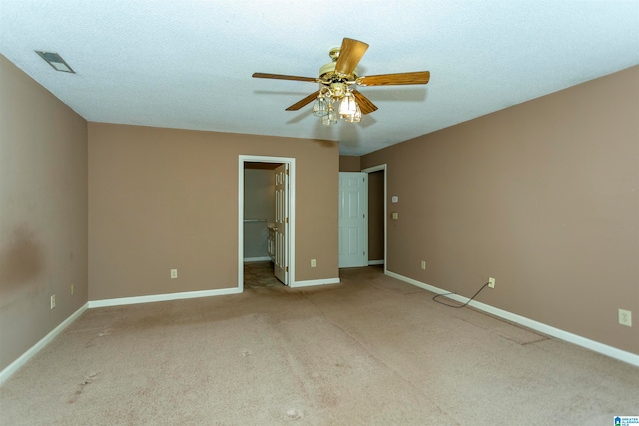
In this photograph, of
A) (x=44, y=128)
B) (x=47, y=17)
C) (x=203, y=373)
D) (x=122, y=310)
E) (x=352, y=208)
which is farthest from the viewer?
(x=352, y=208)

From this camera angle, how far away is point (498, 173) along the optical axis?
11.8 ft

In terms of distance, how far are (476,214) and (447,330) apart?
5.01ft

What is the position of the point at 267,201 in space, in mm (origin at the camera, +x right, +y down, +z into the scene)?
(-1287, -294, 7730)

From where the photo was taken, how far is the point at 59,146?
3172mm

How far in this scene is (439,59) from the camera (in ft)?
7.74

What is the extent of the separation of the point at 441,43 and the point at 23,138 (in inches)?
128

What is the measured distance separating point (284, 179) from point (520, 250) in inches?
131

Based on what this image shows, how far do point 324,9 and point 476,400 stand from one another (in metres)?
2.56

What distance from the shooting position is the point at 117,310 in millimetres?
3828

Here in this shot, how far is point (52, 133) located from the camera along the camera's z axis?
3.02 meters

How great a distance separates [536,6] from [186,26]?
203cm

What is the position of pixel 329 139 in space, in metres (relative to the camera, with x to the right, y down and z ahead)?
(0.17, -1.19, 5.06)

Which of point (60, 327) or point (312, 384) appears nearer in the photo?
point (312, 384)

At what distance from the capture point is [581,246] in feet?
9.24

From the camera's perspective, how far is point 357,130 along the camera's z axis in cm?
447

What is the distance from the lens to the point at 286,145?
15.9 feet

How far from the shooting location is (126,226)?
13.5 feet

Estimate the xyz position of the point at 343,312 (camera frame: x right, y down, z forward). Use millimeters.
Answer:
(287, 1173, 3701)

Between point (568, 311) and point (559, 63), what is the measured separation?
2.16 m

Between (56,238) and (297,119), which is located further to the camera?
(297,119)

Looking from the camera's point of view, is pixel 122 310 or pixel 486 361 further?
pixel 122 310

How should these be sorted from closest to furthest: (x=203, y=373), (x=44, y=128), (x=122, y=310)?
(x=203, y=373) → (x=44, y=128) → (x=122, y=310)
